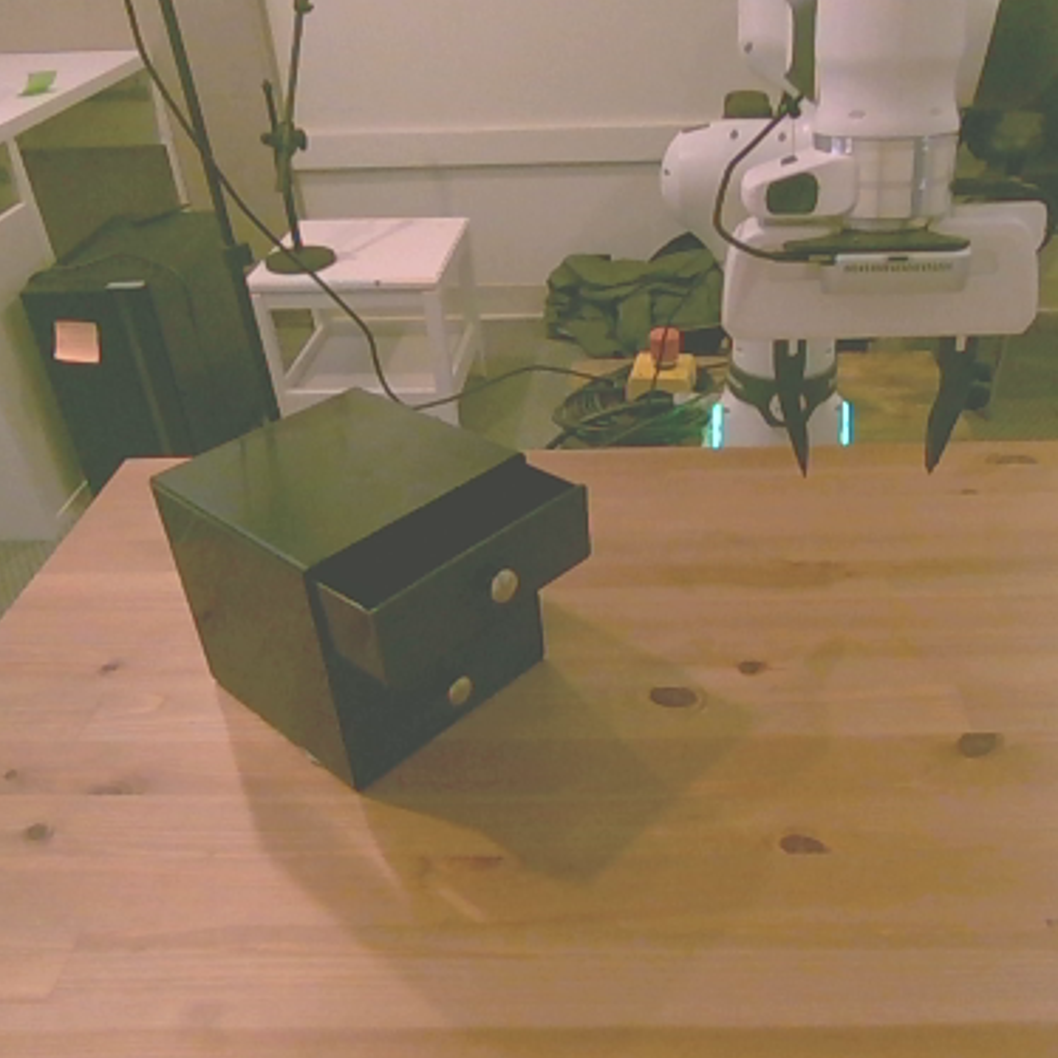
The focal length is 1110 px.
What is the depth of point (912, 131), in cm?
62.6
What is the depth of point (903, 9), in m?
0.60
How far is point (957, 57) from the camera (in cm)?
62.1
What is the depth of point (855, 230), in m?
0.67
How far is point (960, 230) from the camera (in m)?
0.67
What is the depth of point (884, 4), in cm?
59.9
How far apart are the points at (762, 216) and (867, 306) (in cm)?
9.1
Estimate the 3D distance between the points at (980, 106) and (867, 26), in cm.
15.1
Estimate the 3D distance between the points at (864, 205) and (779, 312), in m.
0.09
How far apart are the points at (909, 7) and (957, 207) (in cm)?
12.9
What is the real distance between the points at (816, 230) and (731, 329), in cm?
8.1
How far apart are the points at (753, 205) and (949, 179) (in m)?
0.11
